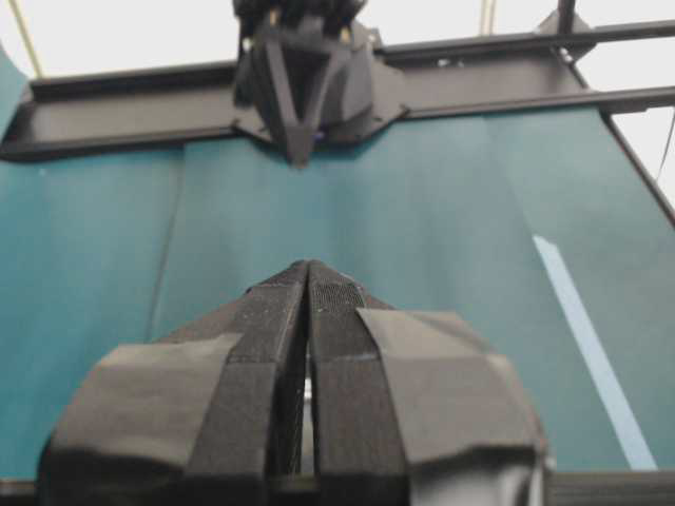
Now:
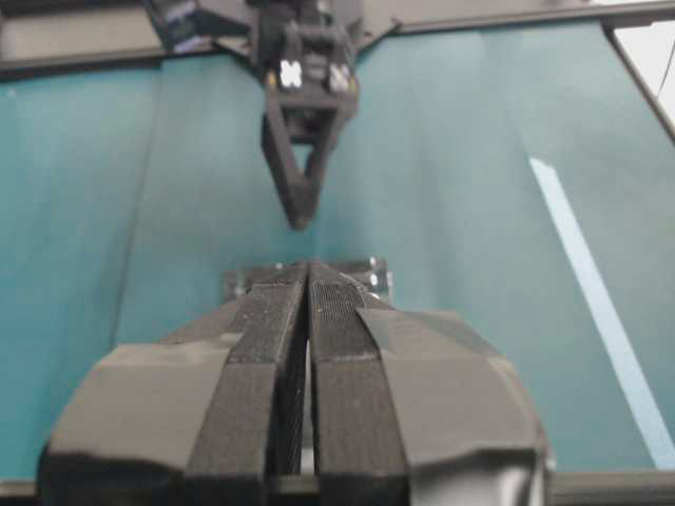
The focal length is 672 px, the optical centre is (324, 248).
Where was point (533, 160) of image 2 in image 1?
[535, 238]
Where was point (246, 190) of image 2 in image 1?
[263, 265]
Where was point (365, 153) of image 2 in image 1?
[376, 230]
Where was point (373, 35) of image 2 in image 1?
[383, 120]
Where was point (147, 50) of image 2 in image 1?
[171, 133]
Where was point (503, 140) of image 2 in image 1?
[507, 219]
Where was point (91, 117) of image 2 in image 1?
[117, 195]
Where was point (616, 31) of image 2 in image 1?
[613, 116]
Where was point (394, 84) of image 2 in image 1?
[404, 166]
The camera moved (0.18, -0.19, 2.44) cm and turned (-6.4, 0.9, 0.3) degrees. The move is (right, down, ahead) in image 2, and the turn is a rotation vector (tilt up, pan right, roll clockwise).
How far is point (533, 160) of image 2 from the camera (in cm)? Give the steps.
Same point in image 1: (535, 238)
Lens distortion: small
Corrected for the turn = (535, 238) rotated by (6.4, -0.9, -0.3) degrees = (525, 162)
Disparity in x = 525 − 533 = -8 px, too small to triangulate
Depth by eye ≈ 50.9 cm
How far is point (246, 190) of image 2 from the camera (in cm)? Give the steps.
Same point in image 1: (263, 265)
Lens distortion: small
Corrected for the turn = (263, 265) rotated by (6.4, -0.9, -0.3) degrees = (252, 190)
Disparity in x = 252 − 246 = 6 px, too small to triangulate
Depth by eye ≈ 50.7 cm
